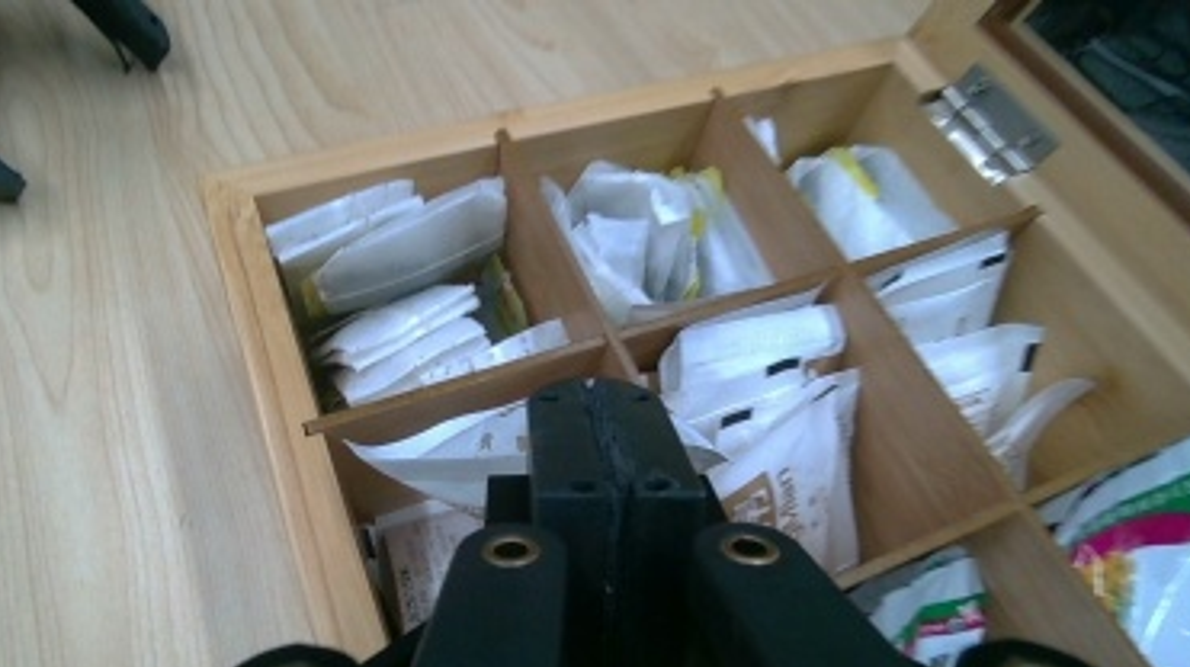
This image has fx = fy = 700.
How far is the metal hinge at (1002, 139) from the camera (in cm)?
22.5
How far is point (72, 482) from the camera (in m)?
0.210
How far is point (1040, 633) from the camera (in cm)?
15.7
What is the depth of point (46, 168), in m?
0.267
